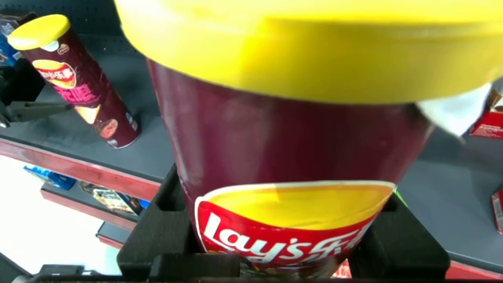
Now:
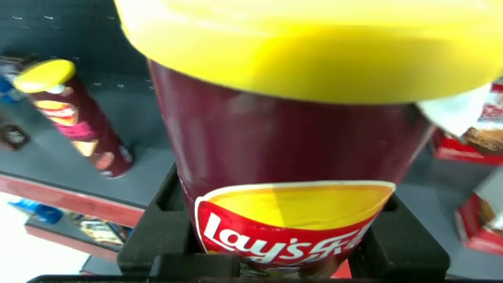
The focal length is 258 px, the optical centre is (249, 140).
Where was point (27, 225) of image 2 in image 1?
[42, 190]
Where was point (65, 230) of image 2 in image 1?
[79, 197]
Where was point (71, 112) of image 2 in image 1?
[69, 73]
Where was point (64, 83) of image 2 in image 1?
[58, 39]
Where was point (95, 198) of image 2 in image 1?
[101, 167]
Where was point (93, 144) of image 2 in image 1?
[95, 110]
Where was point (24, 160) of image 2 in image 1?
[30, 126]
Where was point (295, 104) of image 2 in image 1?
on the gripper
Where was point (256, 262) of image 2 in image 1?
moved
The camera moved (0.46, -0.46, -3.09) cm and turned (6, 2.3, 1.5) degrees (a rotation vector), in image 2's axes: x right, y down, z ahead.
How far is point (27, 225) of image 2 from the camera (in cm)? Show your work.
Match in image 1: (42, 190)
Lens distortion: small
Without the rotation = (42, 190) rotated by (-6, -2.3, -1.5) degrees = (20, 227)
Shift in x = 20 - 27 = -7 px, too small to triangulate
Estimated depth ≈ 88.5 cm
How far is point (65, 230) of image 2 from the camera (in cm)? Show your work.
Match in image 1: (79, 197)
Lens distortion: small
Without the rotation = (79, 197) rotated by (-6, -2.3, -1.5) degrees = (60, 233)
Shift in x = 60 - 65 = -5 px, too small to triangulate
Estimated depth ≈ 85.2 cm
